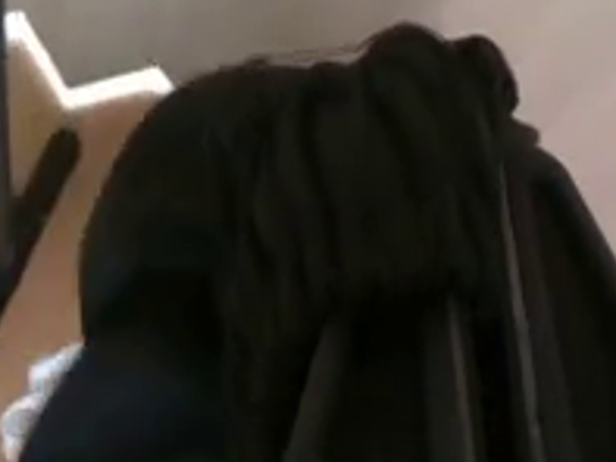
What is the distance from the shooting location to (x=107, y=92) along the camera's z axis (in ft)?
4.633

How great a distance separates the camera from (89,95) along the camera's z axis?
1.403m

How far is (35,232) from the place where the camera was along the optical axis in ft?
4.227

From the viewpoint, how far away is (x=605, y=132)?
3.829 feet

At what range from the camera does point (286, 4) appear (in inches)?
44.74

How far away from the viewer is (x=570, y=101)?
1133mm

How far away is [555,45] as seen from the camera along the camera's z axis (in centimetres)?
105.6

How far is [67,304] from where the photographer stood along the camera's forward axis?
1.277 meters
